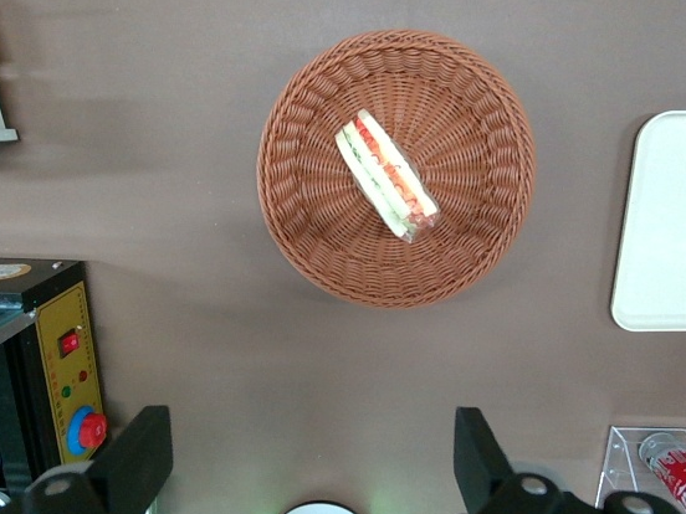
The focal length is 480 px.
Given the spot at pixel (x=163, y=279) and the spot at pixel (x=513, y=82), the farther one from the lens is the spot at pixel (x=163, y=279).
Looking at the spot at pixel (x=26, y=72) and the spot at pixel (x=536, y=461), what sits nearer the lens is the spot at pixel (x=26, y=72).
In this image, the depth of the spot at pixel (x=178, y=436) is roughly 68 cm.
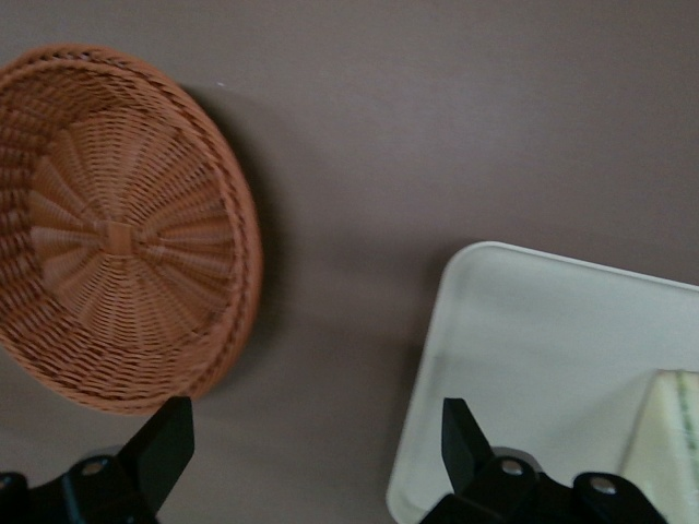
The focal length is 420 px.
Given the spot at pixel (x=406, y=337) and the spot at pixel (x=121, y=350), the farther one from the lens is the spot at pixel (x=121, y=350).
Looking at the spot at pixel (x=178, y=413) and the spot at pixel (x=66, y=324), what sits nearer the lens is the spot at pixel (x=178, y=413).
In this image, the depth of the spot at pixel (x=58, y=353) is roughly 39 cm.
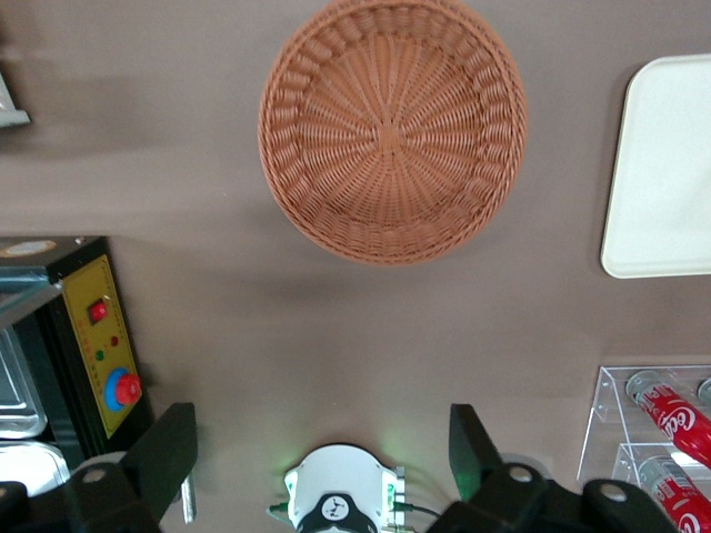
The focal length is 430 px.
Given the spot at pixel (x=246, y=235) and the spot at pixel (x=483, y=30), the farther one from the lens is the spot at pixel (x=246, y=235).
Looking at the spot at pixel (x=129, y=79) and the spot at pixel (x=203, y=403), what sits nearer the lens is the spot at pixel (x=129, y=79).
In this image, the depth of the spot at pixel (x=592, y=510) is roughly 9 cm.
